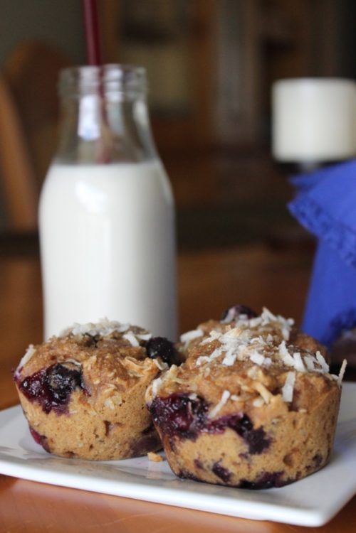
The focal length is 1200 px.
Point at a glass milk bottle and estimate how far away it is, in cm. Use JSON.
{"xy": [107, 207], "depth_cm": 59.8}
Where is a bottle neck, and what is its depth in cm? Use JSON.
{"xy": [103, 117], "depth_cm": 60.3}
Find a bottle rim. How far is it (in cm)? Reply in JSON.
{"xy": [102, 79], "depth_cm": 59.5}
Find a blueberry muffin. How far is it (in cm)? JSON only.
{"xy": [247, 402], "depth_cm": 42.4}
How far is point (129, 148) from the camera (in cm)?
60.9
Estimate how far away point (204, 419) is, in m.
0.428
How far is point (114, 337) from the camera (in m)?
0.486
